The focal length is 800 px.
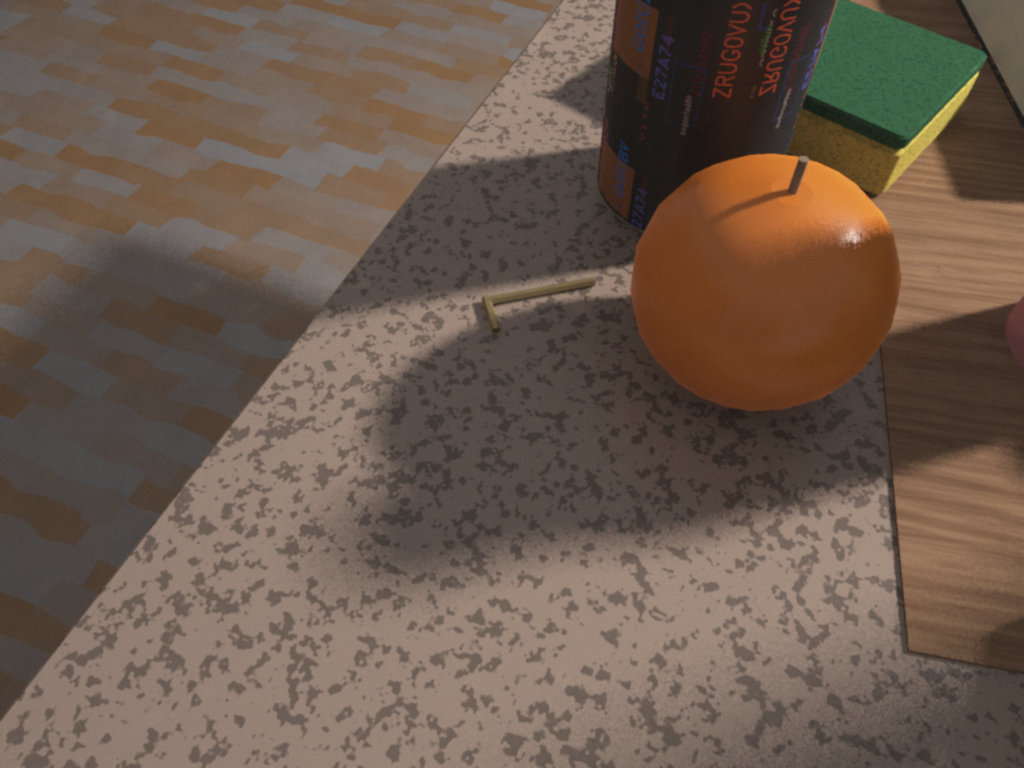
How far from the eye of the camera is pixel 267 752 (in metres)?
0.189

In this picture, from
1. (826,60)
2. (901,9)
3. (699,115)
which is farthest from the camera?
(901,9)

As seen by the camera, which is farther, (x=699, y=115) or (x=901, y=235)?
(x=901, y=235)

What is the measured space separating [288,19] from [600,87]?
5.469 feet

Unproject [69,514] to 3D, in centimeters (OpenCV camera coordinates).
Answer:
(-57.9, 17.1, 104.7)

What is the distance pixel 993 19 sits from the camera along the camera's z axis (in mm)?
361

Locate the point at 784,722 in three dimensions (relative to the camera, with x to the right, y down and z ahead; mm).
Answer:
(66, 82, 193)

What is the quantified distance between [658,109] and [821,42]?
0.168ft

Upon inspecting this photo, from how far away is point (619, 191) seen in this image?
0.286m

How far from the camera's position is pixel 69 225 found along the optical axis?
1.377m

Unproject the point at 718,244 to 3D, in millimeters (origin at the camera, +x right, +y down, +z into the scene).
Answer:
(52, -35, 203)

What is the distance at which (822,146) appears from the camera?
306 mm

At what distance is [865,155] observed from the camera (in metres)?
0.297

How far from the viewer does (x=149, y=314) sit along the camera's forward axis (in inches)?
49.41

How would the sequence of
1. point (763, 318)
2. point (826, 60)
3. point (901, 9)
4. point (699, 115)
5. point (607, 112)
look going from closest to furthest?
1. point (763, 318)
2. point (699, 115)
3. point (607, 112)
4. point (826, 60)
5. point (901, 9)

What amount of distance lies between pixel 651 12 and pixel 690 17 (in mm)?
13

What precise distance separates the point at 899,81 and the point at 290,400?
0.831 feet

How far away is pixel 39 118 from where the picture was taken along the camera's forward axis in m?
1.559

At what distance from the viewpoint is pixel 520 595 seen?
0.697ft

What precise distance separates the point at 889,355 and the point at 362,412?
0.170 m

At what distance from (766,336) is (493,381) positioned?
8.9 centimetres

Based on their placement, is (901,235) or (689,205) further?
(901,235)

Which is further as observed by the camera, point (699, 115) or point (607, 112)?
point (607, 112)
